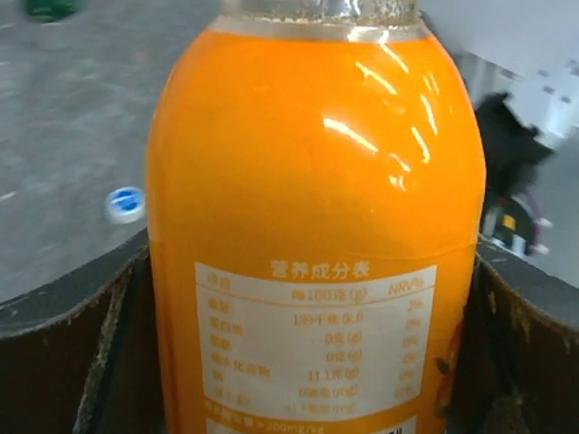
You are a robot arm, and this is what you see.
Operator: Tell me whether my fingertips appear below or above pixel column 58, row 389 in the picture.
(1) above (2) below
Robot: 1
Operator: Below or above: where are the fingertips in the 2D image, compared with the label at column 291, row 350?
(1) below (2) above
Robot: 2
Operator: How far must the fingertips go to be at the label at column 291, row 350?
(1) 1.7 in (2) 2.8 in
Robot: 2
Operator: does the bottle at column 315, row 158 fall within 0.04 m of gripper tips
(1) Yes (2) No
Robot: 2
